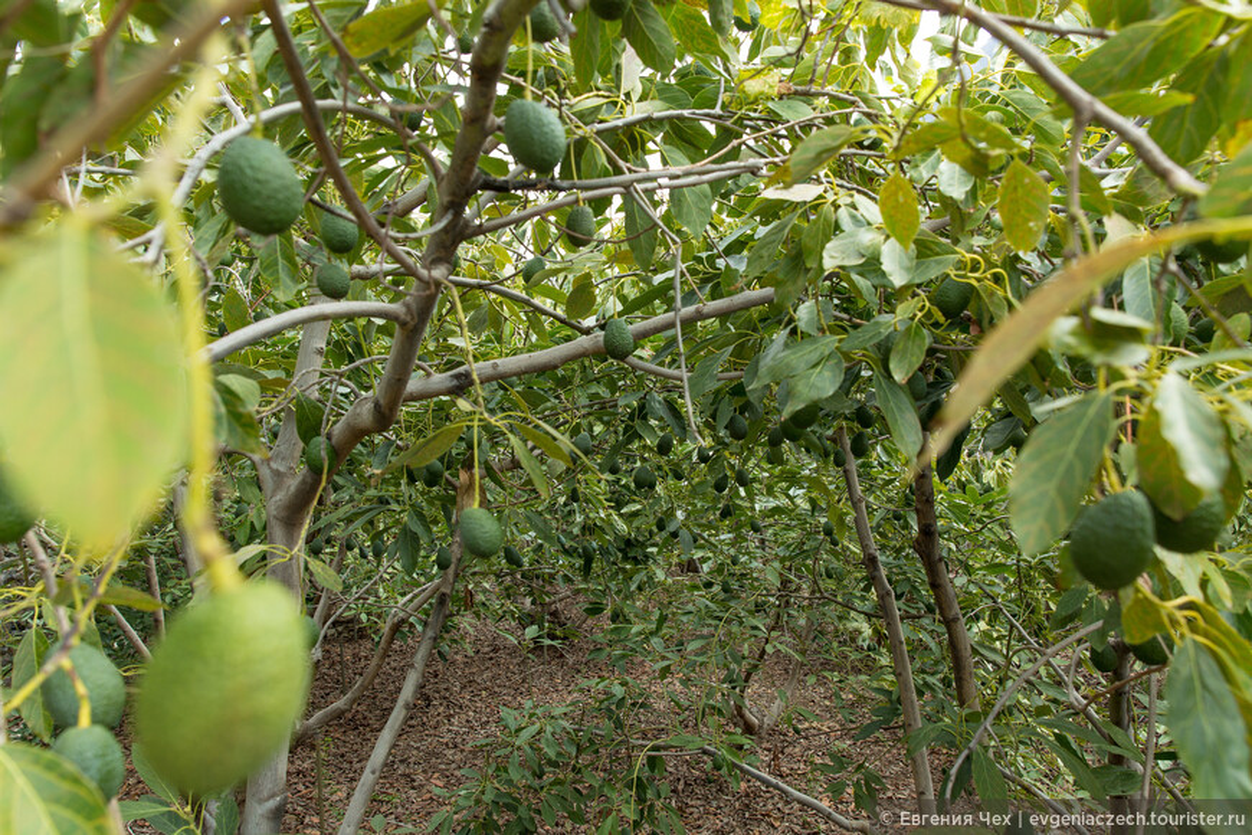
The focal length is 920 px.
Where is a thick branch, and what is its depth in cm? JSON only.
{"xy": [574, 349], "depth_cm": 199.0}
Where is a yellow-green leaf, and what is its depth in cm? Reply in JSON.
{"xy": [1023, 206], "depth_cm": 101.1}
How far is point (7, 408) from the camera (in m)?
0.430
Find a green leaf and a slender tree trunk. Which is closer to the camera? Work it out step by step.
Green leaf: pixel (1058, 471), depth ≈ 74.8 cm
Slender tree trunk: pixel (891, 631), depth ≈ 247.1 cm
Compare the depths: 74.8 < 247.1
Answer: green leaf
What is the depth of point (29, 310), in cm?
45.1
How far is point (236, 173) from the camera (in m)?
0.881
